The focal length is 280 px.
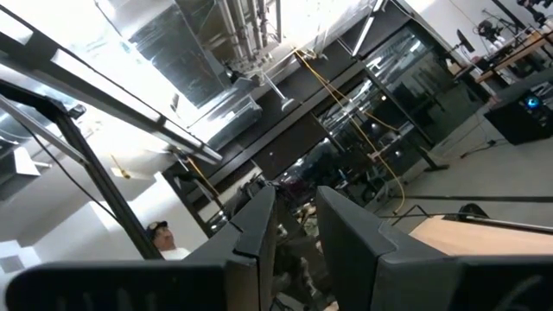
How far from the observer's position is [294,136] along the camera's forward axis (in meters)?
4.934

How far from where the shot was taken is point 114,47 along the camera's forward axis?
1.932 meters

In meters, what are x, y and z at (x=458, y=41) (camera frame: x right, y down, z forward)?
(2.689, -1.660, 4.101)

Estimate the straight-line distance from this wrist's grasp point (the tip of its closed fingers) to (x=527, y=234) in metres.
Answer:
0.373

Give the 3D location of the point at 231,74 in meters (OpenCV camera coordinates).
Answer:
(-0.587, -1.053, 3.708)

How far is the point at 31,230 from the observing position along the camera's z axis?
2.997 meters

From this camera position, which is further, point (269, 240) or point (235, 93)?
point (235, 93)

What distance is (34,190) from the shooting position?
8.842 feet

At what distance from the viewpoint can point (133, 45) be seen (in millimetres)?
2047

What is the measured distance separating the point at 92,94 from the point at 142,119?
677mm

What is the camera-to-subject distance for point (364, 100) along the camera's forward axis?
4916 millimetres

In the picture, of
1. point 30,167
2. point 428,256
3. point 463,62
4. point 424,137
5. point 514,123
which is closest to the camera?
point 428,256

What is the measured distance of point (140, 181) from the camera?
12.002 ft

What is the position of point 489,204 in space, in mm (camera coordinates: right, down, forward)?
(2042, 474, 2661)

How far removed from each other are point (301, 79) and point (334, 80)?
0.589 meters

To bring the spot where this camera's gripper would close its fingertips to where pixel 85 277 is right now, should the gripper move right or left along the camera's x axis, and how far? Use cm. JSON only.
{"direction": "left", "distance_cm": 3.5}

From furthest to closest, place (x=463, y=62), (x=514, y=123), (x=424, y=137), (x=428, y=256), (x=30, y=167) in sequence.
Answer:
(x=424, y=137)
(x=463, y=62)
(x=514, y=123)
(x=30, y=167)
(x=428, y=256)

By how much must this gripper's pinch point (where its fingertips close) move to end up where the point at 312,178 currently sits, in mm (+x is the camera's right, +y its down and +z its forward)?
(628, 394, 4814)

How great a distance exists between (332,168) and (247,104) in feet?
6.034

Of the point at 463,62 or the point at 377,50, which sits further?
the point at 377,50

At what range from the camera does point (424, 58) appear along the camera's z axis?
4.891 metres

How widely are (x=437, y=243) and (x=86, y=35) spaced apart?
83.00 inches

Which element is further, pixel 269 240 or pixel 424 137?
pixel 424 137

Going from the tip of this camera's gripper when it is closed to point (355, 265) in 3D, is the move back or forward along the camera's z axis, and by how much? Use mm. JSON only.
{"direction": "back", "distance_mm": 35}

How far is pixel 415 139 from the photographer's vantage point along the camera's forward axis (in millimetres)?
4873

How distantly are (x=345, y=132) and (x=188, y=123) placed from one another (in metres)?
2.675

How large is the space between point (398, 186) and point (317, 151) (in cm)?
153.7
